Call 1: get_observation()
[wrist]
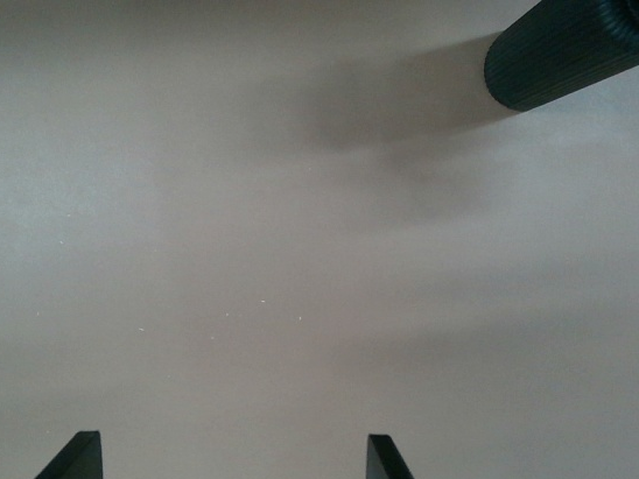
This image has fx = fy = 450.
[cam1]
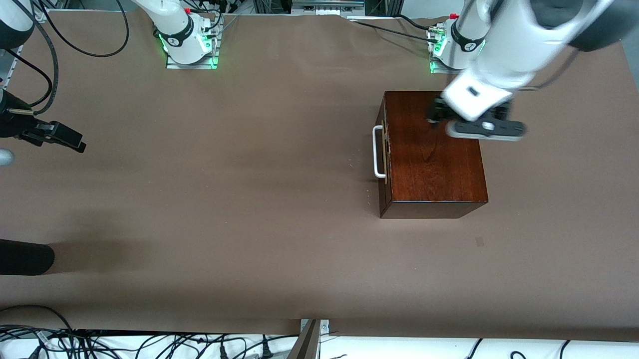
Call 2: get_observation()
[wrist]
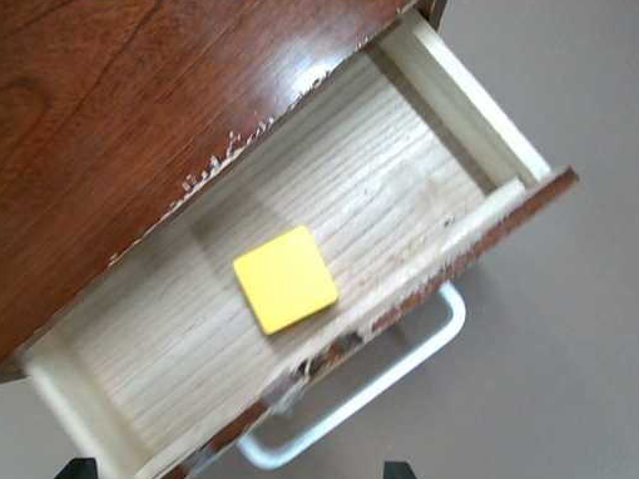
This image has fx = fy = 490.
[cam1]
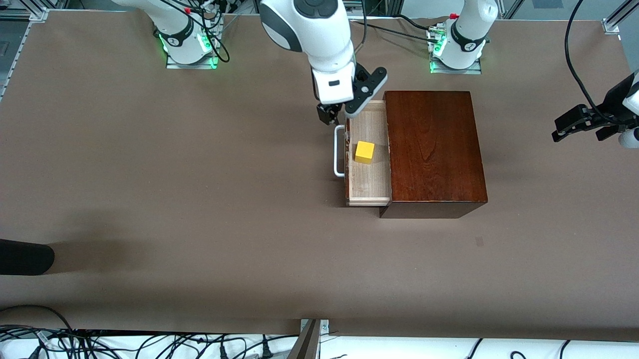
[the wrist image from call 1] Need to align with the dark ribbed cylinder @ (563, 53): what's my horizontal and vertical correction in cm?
right: 26.9 cm / up: 23.1 cm
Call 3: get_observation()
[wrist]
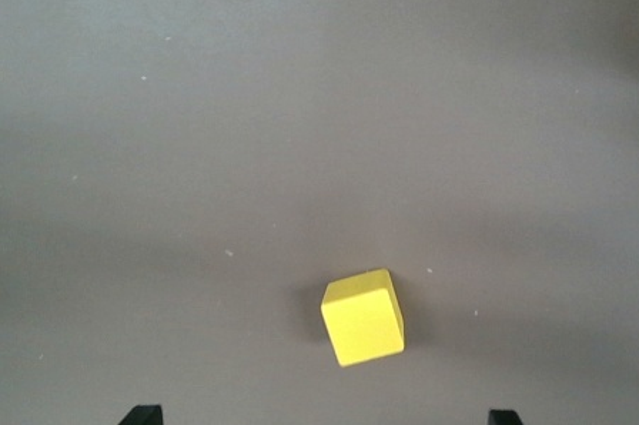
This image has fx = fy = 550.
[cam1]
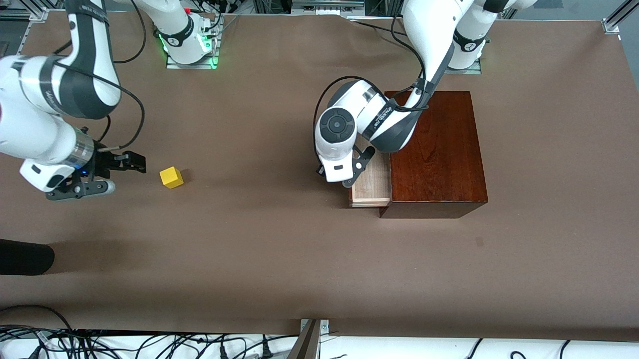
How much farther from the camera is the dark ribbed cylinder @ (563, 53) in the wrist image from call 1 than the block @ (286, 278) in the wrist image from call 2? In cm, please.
10.0 cm
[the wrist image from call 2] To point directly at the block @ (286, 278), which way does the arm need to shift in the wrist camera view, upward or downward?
up
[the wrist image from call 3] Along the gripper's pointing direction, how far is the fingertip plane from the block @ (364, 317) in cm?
22.0 cm
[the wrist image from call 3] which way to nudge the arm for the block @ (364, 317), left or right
right
